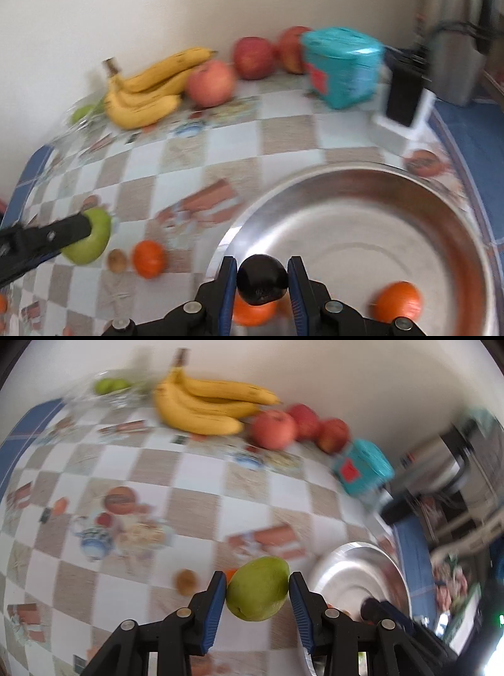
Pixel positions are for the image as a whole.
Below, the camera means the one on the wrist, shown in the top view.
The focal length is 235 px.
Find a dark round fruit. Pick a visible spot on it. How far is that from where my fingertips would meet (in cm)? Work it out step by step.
Where the fingertips would meet: at (261, 267), depth ≈ 12.9 cm
Dark round fruit: at (262, 280), depth ≈ 11.5 cm
Ahead = object depth − fingertip depth = 11.5 − 12.9 = -1.4 cm
Right of the fingertips ≈ 0.0 cm
Down from the fingertips ≈ 0.3 cm
Distance = √(ahead² + right² + down²) = √((-1.4)² + 0.0² + 0.3²) = 1.4 cm
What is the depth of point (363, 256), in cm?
17.9
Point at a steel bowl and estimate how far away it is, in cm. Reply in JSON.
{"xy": [452, 208], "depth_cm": 14.4}
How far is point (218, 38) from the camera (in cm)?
34.8
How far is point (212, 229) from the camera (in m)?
0.22
